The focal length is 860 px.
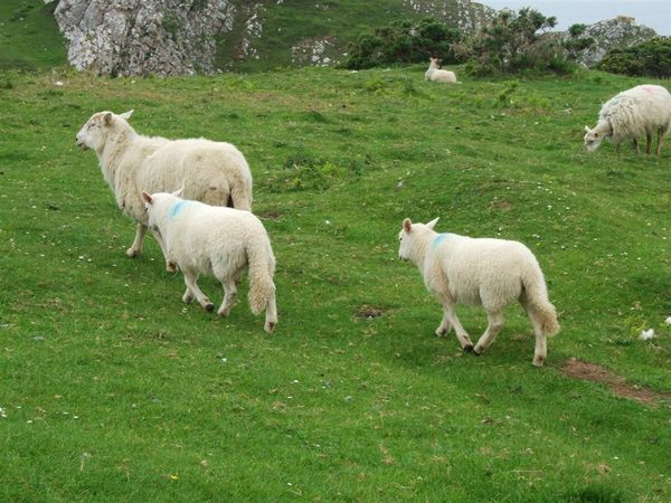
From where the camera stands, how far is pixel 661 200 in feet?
70.5

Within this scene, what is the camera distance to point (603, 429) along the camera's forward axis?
1016 centimetres

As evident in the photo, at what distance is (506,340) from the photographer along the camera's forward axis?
12.7m

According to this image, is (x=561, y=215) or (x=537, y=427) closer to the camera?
(x=537, y=427)

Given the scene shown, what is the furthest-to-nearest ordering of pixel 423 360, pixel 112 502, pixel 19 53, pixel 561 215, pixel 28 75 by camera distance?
pixel 19 53
pixel 28 75
pixel 561 215
pixel 423 360
pixel 112 502

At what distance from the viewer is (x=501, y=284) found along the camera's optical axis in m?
11.4

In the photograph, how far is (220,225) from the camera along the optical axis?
474 inches

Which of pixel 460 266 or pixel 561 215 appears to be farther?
pixel 561 215

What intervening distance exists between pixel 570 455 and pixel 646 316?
5.95 metres

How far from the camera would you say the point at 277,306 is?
13.8m

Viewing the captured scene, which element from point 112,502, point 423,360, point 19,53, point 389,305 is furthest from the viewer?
point 19,53

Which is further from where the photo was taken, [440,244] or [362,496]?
[440,244]

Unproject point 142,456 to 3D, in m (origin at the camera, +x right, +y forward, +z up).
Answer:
(-1.71, 7.64, -1.82)

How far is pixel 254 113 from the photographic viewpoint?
29359 mm

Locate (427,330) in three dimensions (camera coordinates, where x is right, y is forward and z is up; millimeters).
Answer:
(1410, 13164, -1205)

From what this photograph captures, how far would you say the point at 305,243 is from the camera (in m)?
17.9

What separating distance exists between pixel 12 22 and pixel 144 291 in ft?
206

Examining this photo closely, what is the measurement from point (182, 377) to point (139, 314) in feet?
8.76

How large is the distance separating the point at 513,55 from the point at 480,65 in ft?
5.40

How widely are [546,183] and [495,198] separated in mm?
1953

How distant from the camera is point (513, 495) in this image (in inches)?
320

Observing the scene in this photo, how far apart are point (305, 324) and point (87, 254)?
15.1 feet

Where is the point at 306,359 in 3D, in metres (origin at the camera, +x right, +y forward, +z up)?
(-0.38, 11.34, -1.42)
